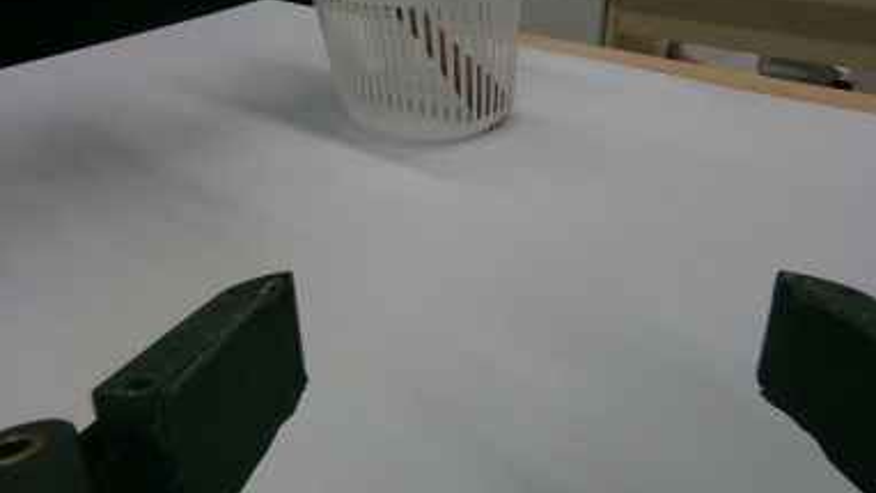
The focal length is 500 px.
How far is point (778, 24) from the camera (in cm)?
119.5
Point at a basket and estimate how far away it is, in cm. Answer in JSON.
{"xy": [420, 37], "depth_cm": 27.5}
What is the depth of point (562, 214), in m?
0.263
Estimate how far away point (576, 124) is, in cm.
34.1
